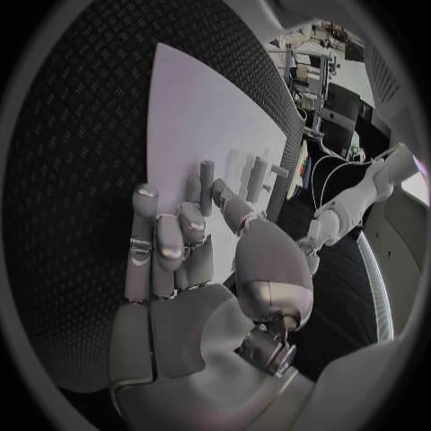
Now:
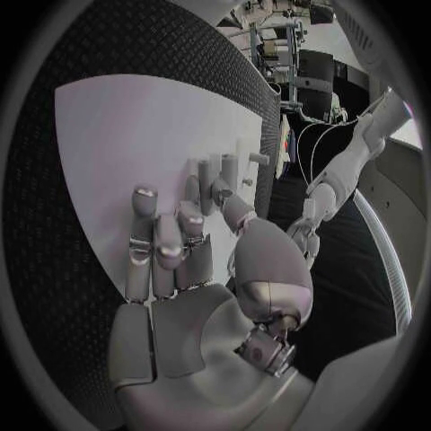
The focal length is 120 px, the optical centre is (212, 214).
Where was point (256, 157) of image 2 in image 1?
[277, 169]
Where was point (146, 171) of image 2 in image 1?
[204, 143]
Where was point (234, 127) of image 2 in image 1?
[265, 137]
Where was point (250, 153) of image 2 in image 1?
[273, 164]
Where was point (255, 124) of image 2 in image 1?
[280, 140]
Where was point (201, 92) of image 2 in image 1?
[249, 100]
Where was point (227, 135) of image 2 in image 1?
[259, 141]
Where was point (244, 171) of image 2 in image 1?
[266, 178]
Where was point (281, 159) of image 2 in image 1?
[294, 181]
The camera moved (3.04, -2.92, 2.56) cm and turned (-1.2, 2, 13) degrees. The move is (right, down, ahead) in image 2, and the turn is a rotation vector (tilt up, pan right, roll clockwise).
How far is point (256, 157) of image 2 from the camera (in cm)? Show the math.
Same point in image 1: (277, 169)
Lens distortion: too large to triangulate
Depth by eye ≈ 23.5 cm
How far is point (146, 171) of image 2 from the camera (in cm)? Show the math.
Same point in image 1: (204, 143)
Lens distortion: too large to triangulate
Depth by eye ≈ 9.3 cm
